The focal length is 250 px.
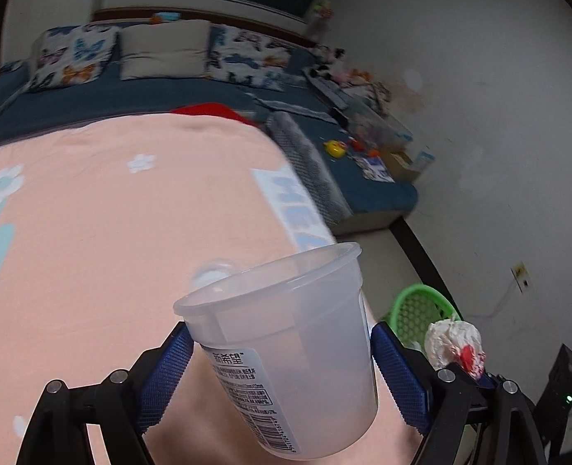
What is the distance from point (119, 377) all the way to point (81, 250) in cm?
22.4

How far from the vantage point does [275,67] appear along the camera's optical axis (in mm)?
1645

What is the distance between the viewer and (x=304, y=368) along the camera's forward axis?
7.8cm

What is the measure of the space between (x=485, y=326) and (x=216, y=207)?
167.9 cm

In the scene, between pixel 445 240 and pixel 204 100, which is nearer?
pixel 204 100

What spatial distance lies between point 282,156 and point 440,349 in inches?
16.17

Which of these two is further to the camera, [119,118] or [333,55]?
[333,55]

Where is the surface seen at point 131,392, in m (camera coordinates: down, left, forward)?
(0.049, 0.049, 0.057)

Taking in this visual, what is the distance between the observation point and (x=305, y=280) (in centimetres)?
8.0

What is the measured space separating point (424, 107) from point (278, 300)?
1.824 m

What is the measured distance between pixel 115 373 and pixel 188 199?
0.276 meters

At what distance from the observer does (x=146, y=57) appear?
115.2 centimetres

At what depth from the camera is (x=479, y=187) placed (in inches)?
46.07

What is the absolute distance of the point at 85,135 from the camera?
0.985 ft

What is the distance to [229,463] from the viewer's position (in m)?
0.147

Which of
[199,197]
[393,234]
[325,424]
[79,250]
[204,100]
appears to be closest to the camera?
[325,424]

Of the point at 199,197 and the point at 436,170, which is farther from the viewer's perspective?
the point at 436,170

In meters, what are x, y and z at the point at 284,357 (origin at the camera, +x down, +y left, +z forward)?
(0.041, 0.000, 0.077)

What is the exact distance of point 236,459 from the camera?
0.152 m

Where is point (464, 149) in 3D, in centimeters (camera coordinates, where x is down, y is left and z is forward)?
(-53.5, -108.3, 121.1)

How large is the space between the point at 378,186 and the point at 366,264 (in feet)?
1.456

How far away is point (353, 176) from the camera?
4.016 ft

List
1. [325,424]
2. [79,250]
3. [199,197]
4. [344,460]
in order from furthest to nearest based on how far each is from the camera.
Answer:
1. [199,197]
2. [79,250]
3. [344,460]
4. [325,424]
